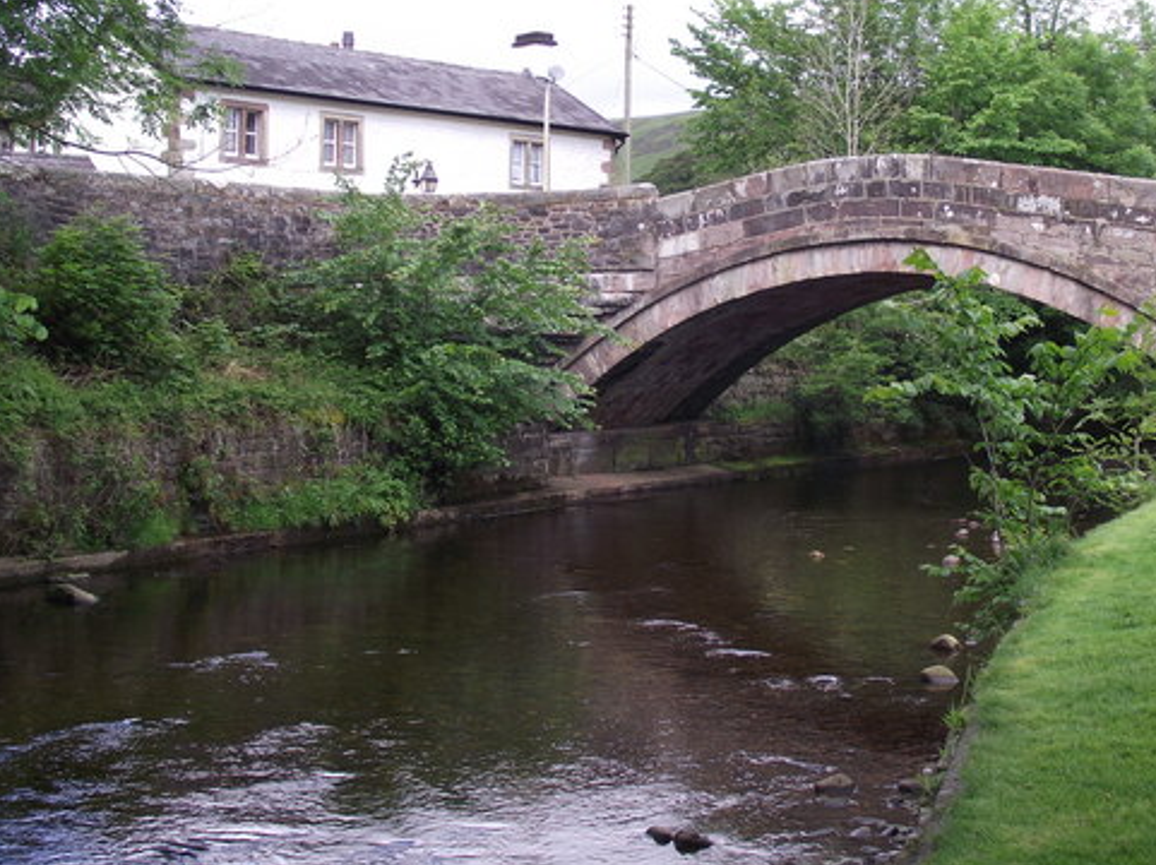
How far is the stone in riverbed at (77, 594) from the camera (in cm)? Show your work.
Edges: (47, 590), (100, 600)
Actual size ≈ 33.1 cm
Apparent size = sqrt((100 - 47)^2 + (600 - 590)^2) = 54 px
Focal length ≈ 1460 px
Depth = focal length * actual size / apparent size = 1460 * 33.1 / 54 = 894.9 cm
